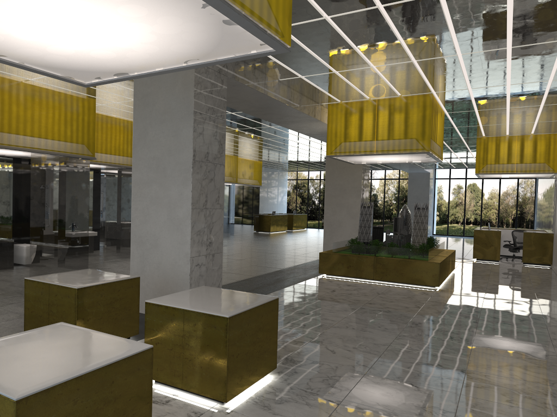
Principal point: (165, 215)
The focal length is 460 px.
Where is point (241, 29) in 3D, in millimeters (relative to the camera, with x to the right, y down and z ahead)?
(716, -1750, 4362)

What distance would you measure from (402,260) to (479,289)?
2.39 meters

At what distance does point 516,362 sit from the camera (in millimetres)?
7630

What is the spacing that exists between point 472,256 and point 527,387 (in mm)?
20545

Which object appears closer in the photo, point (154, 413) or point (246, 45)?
point (246, 45)

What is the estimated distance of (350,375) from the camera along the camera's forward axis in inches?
270

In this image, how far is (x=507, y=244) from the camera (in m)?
24.1

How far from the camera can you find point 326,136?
1942 cm

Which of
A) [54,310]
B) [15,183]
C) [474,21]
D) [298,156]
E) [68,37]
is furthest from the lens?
[298,156]

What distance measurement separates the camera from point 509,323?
33.4ft

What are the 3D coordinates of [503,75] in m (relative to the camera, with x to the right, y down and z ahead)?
(8.54, -3.55, 11.72)

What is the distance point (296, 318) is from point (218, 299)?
4390 mm

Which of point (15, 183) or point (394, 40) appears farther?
point (15, 183)

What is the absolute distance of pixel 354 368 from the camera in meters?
7.17

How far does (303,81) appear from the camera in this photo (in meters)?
12.8

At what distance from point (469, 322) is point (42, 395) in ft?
33.6

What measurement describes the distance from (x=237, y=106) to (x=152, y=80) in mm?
4387

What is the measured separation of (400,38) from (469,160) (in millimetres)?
29377

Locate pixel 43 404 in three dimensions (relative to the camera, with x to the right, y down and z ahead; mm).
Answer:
(-882, 1360, 3340)

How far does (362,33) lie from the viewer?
9130 millimetres

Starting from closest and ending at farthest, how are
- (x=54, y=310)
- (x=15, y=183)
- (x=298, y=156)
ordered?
(x=54, y=310) → (x=15, y=183) → (x=298, y=156)

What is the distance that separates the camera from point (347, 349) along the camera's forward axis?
8101mm

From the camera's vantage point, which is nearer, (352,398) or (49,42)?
(49,42)
